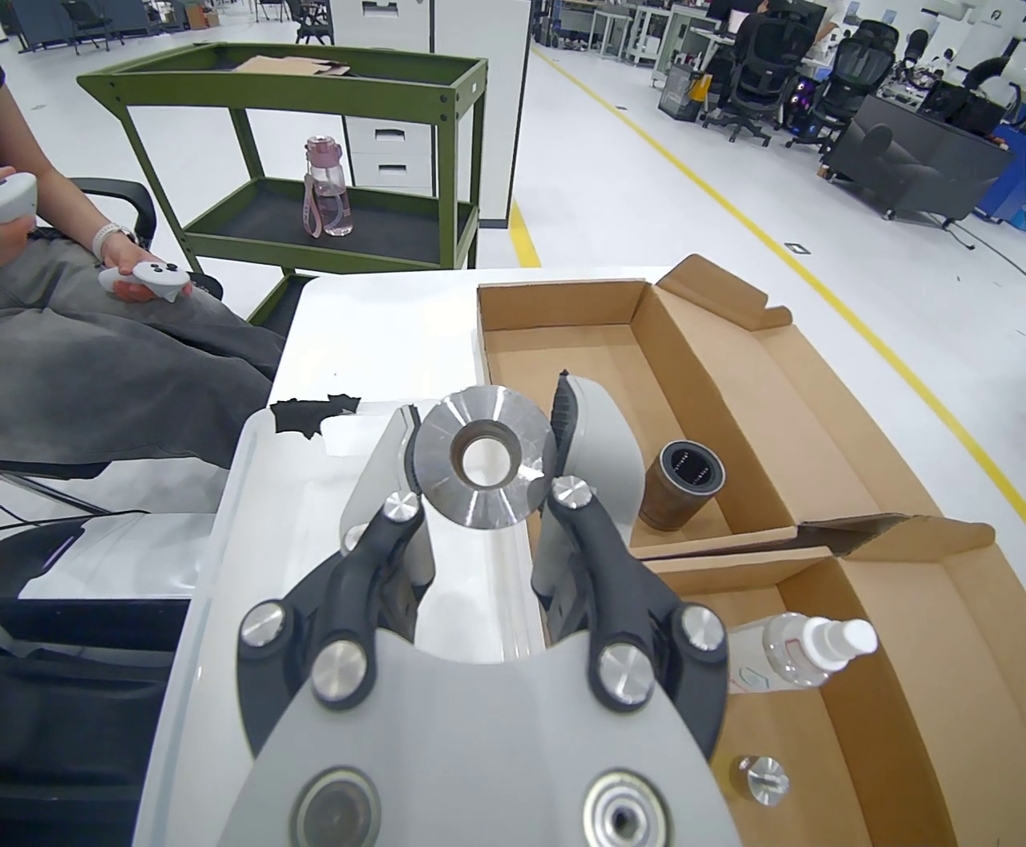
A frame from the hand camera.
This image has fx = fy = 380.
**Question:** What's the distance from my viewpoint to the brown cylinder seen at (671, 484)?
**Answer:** roughly 294 millimeters

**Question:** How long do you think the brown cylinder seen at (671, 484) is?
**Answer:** roughly 84 millimeters

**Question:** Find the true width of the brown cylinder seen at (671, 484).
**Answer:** roughly 50 millimeters

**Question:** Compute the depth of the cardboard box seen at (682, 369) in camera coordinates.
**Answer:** roughly 410 millimeters

